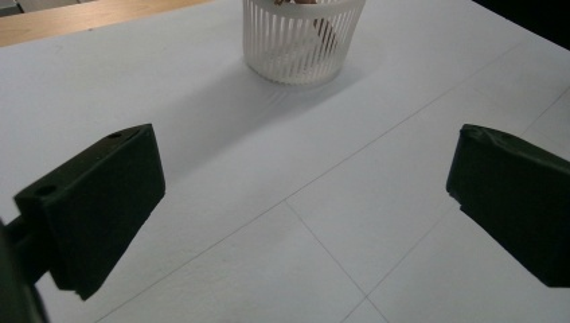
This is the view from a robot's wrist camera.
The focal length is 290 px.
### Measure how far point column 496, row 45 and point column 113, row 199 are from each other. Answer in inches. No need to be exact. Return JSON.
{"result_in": 22}

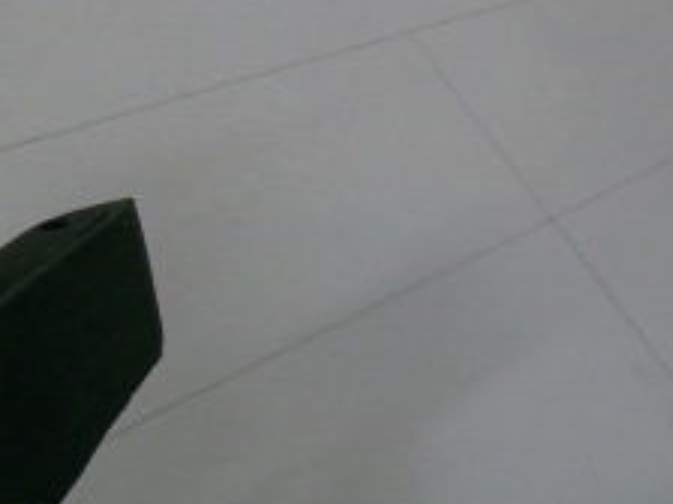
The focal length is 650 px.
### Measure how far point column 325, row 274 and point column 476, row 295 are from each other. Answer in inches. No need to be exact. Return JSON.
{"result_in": 2}

